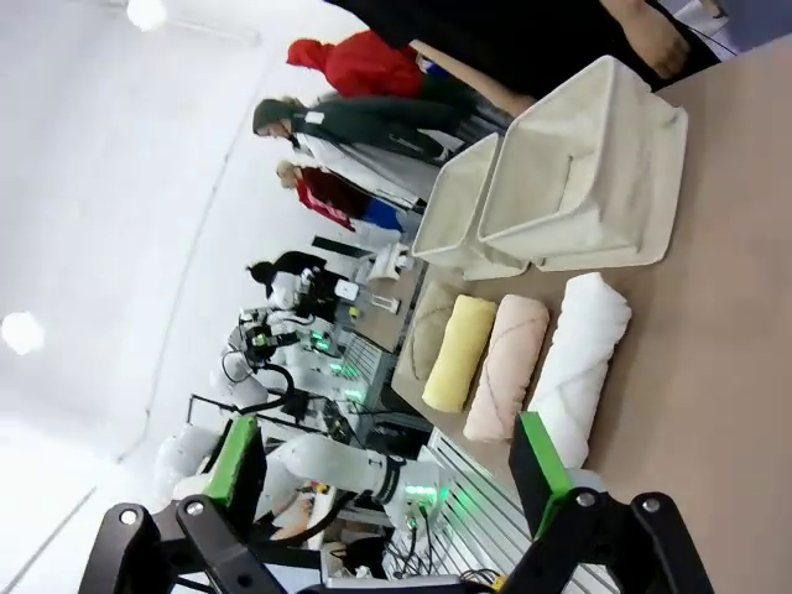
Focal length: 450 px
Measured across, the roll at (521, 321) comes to 67 millimetres.
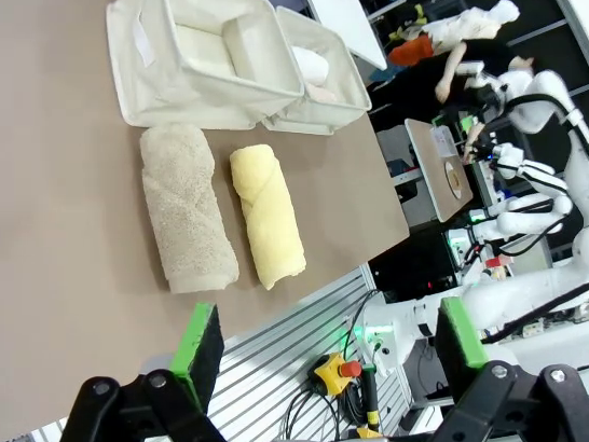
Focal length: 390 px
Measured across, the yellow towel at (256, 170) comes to 72 millimetres.
